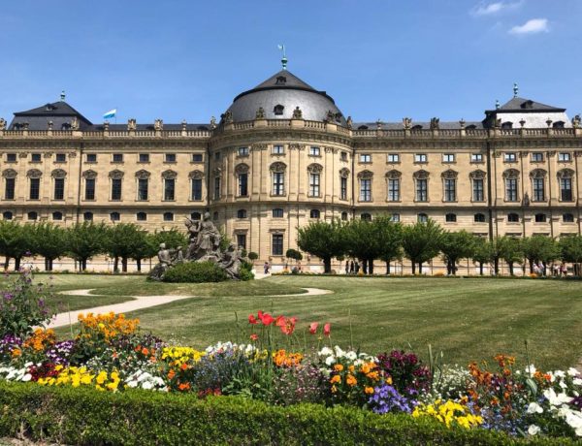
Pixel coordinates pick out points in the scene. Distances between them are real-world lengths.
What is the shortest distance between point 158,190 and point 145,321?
187 ft

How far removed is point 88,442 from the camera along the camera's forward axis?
611cm

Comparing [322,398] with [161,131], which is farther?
[161,131]

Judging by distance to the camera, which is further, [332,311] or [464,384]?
[332,311]

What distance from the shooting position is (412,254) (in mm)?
48938

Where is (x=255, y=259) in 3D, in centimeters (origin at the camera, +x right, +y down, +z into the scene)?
(-456, 468, 6031)

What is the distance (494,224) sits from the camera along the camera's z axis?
66500 mm

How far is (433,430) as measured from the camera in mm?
5059

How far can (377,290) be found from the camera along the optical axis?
2859cm

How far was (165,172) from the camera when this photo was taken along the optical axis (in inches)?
2734

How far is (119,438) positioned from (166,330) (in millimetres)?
7659

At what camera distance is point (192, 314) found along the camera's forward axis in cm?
1680

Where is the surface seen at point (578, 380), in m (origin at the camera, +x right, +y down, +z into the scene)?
(3.61, 1.98, 5.89)

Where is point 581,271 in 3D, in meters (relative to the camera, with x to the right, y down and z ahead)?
(31.33, 5.28, 50.50)

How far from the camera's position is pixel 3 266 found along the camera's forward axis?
65188 mm

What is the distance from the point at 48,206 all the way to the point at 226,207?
1067 inches

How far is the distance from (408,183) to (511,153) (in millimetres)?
14971

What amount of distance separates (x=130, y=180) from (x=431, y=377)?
226ft

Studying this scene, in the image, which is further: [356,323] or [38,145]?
[38,145]

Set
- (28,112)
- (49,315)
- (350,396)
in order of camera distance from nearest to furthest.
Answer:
(350,396) < (49,315) < (28,112)

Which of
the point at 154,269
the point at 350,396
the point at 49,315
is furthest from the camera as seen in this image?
the point at 154,269

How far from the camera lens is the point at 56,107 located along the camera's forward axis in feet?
245

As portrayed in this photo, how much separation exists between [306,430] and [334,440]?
1.12 ft
